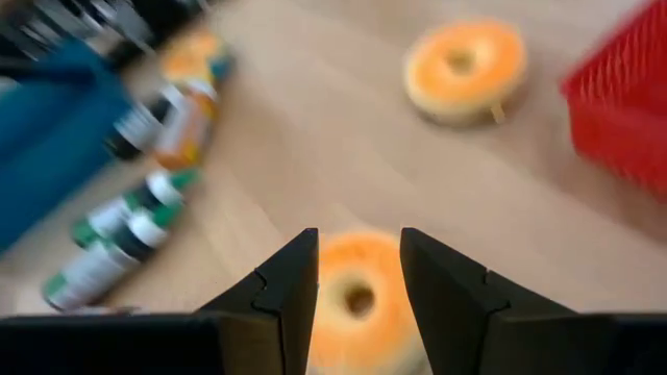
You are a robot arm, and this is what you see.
I need the doughnut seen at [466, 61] lined up with the gripper without moving the gripper. Should I move it left or right, as it appears in the image?
[A] right
[B] left
Answer: B
Going by the image alone, is the red basket seen at [615, 90] on the right or the left of the doughnut?
[A] left
[B] right
Answer: B
Would moving the gripper ahead by 7 centimetres leave its fingertips short of the doughnut?
[A] No
[B] Yes
Answer: B
Gripper should close in on the doughnut. Down or up in the image?
[A] down
[B] up
Answer: B
